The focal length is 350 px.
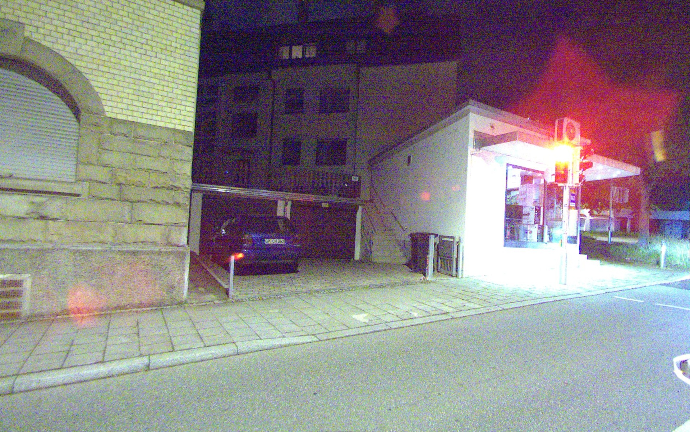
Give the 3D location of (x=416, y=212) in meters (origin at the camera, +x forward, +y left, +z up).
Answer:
(11.60, -2.25, 0.20)

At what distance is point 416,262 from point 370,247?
301 cm

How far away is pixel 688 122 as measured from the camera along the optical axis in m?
13.7

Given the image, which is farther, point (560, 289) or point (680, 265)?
point (680, 265)

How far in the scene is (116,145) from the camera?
5.15 m

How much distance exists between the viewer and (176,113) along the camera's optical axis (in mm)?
5563

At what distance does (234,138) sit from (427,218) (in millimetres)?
12980

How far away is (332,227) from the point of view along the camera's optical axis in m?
13.5

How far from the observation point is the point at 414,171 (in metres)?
11.9

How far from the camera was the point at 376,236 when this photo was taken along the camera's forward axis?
13267 mm

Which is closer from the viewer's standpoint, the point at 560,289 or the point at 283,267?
the point at 560,289

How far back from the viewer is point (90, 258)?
16.3ft

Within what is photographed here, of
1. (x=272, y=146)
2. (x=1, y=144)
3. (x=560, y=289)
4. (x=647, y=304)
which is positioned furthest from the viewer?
(x=272, y=146)

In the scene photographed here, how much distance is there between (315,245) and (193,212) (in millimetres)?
4337

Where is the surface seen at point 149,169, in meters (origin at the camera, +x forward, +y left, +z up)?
(5.40, 3.02, 0.72)

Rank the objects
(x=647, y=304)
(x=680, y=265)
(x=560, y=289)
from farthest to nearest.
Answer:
(x=680, y=265) > (x=560, y=289) > (x=647, y=304)

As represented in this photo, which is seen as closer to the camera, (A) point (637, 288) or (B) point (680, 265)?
(A) point (637, 288)

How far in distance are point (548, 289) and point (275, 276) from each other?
596 centimetres

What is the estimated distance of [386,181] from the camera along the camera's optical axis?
14.5 metres

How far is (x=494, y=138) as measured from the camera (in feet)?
27.9

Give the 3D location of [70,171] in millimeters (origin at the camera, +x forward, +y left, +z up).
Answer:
(5007, 3921, 642)

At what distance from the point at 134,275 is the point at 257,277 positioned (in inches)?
114

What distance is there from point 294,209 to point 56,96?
839 cm
